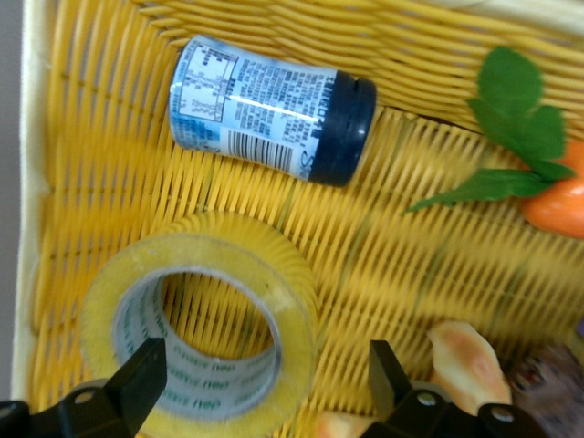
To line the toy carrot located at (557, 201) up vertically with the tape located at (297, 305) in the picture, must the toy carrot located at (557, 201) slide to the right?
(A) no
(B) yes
A
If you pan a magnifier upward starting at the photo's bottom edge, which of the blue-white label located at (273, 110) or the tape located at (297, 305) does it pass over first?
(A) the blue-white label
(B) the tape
B
